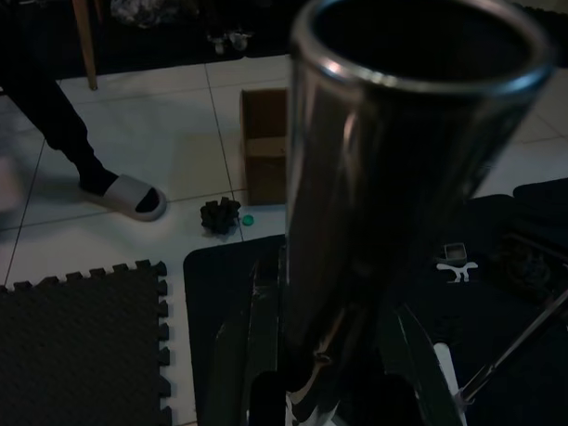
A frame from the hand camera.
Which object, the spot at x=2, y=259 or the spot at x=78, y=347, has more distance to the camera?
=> Of the pair the spot at x=2, y=259 and the spot at x=78, y=347, the one farther out is the spot at x=2, y=259.
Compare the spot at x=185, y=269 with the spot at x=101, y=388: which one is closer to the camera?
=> The spot at x=185, y=269 and the spot at x=101, y=388 differ in depth, and the closer of them is the spot at x=101, y=388.
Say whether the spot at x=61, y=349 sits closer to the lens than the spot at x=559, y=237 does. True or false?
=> true
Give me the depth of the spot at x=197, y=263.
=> The depth of the spot at x=197, y=263 is 90.7 centimeters.
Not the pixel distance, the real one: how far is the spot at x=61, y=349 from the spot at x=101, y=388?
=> The Euclidean distance from the spot at x=61, y=349 to the spot at x=101, y=388 measures 12.7 centimeters.
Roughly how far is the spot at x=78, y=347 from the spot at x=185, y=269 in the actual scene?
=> The estimated distance from the spot at x=185, y=269 to the spot at x=78, y=347 is 26.6 centimeters.
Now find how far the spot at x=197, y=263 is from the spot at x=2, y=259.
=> Going straight from the spot at x=2, y=259 to the spot at x=197, y=263 covers 48.4 centimeters.
